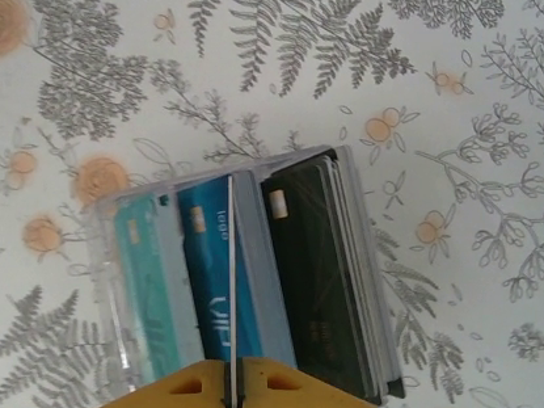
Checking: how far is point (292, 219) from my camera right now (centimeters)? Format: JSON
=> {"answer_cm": 20.4}
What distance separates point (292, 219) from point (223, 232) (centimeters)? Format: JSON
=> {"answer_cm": 2.8}
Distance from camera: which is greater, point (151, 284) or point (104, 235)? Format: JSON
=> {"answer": "point (104, 235)"}
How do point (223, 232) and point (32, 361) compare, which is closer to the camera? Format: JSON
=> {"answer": "point (223, 232)"}
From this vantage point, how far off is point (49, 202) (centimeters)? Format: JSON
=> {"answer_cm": 25.5}
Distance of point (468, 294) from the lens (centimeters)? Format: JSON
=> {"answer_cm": 27.0}
